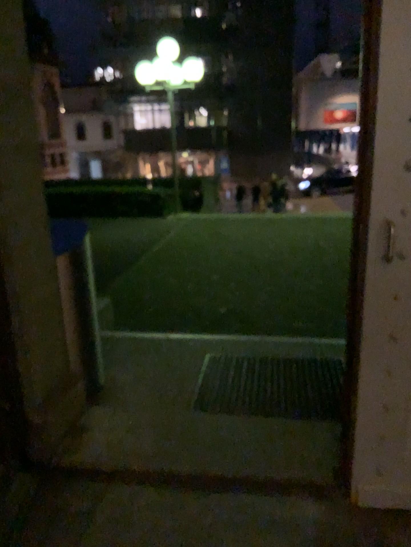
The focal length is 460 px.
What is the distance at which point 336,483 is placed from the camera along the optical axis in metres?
2.01

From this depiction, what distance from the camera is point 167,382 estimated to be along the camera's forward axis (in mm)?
2953

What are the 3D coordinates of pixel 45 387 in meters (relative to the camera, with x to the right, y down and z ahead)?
(-0.79, 0.59, 2.30)

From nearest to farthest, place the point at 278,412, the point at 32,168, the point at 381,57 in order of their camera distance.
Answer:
the point at 381,57 < the point at 32,168 < the point at 278,412

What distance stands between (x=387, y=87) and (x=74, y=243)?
1707 millimetres

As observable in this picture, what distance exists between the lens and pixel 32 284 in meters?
2.17

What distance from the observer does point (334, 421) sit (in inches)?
97.8

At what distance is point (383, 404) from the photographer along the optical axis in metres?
1.78

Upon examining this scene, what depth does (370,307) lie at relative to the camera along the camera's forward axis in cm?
170

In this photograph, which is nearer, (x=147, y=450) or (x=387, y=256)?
(x=387, y=256)

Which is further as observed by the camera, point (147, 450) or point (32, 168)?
point (147, 450)

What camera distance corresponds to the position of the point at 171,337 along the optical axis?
3777 mm

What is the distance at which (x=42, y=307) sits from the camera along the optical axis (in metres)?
2.28

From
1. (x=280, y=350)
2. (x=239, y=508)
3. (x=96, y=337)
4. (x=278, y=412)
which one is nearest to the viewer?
(x=239, y=508)

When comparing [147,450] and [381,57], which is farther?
[147,450]

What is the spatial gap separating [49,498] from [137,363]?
51.2 inches

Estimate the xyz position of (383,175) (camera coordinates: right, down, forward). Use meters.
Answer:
(0.60, -0.31, 1.57)

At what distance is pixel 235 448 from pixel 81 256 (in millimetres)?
1310

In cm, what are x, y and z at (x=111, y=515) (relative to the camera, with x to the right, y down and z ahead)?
(-38, 102, 191)

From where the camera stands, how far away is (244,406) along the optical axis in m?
2.62

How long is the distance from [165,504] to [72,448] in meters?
0.60

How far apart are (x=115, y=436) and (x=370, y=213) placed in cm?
166

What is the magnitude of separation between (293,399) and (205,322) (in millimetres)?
2283
